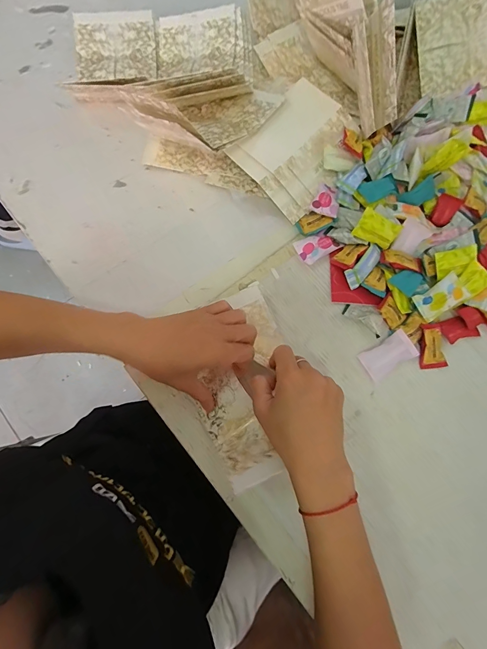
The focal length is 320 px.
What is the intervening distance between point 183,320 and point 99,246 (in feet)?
0.65

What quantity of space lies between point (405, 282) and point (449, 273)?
0.188 ft

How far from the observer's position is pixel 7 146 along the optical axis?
1.577 feet

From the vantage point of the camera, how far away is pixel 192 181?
472 mm

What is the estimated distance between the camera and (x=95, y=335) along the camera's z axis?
30.2 centimetres

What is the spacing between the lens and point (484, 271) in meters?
0.41

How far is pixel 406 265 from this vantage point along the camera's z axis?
411 mm

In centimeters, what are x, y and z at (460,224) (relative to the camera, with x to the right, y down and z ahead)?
(30.0, -13.8, 44.6)

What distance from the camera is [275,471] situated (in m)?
0.30

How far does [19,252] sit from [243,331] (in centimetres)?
135.9

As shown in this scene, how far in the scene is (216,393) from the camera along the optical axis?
35.7cm

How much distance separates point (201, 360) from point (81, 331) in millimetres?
115

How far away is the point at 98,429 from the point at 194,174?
1.364 ft

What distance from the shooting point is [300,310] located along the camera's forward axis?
1.385 feet

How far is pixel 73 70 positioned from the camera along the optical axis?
532 mm

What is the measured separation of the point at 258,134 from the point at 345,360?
32.8 centimetres

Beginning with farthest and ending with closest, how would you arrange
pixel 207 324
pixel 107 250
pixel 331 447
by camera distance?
pixel 107 250 → pixel 207 324 → pixel 331 447

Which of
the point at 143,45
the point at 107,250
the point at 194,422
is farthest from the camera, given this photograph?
the point at 143,45

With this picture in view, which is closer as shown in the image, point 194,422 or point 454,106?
point 194,422

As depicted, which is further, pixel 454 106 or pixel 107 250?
pixel 454 106

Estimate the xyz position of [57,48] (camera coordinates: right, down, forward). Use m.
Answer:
(-0.316, -0.469, 0.548)

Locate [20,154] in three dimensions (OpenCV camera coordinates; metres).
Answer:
(-0.331, -0.252, 0.479)
